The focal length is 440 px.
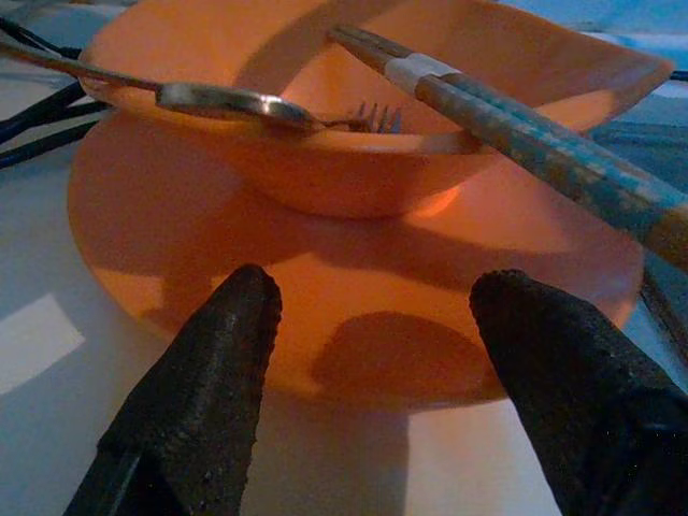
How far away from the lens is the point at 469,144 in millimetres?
86

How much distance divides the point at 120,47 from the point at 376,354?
0.122 meters

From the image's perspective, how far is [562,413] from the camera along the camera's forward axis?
6.9cm

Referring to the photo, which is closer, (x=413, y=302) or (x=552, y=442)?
(x=552, y=442)

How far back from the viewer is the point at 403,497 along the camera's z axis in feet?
0.303

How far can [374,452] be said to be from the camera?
0.098 metres

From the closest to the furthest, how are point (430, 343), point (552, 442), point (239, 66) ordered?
point (552, 442) → point (430, 343) → point (239, 66)

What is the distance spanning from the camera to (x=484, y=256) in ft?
0.470

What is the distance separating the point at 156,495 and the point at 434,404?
6.0 cm

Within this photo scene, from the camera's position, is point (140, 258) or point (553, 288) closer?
point (553, 288)

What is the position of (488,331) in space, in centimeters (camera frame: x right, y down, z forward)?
(3.2, 1.7, 9.8)

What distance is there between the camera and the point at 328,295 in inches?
4.87

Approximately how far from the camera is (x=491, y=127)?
79 millimetres

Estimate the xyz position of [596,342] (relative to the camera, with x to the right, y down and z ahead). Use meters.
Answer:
(0.038, 0.014, 0.067)

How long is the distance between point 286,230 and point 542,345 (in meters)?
0.092

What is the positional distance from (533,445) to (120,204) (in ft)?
0.449

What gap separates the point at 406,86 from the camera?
113mm

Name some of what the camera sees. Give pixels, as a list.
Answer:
- orange plate [195, 238]
